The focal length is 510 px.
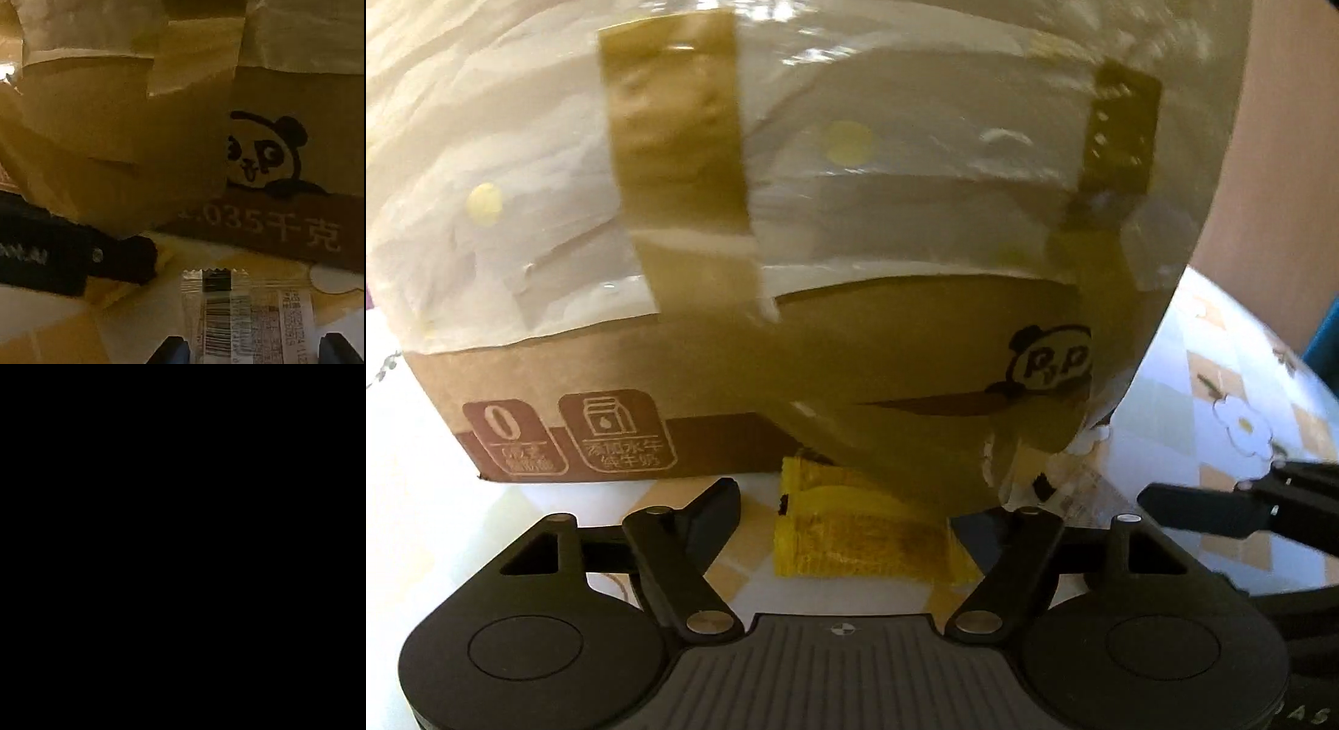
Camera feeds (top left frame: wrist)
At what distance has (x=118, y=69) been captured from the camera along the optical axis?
0.640 feet

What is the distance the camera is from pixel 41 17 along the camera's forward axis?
20.4 centimetres

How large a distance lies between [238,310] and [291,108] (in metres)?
0.069

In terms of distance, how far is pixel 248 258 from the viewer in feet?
0.709

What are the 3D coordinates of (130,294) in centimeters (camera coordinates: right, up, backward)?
(-2.2, -4.7, -21.5)

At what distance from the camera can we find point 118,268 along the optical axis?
0.184m

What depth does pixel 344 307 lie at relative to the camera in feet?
0.601

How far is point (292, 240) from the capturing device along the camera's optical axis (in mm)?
202

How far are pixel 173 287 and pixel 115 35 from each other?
0.102m

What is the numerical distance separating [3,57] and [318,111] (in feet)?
0.457

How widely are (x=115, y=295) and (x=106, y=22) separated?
0.359ft

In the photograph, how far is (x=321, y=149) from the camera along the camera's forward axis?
17.3 centimetres

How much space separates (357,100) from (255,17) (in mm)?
42

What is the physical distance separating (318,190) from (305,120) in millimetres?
28

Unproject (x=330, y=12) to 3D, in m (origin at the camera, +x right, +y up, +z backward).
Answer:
(0.043, 0.051, -0.145)

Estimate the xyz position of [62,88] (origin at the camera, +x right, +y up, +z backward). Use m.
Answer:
(-0.050, 0.039, -0.211)

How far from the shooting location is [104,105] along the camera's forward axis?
0.649ft

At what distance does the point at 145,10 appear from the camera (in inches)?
6.96
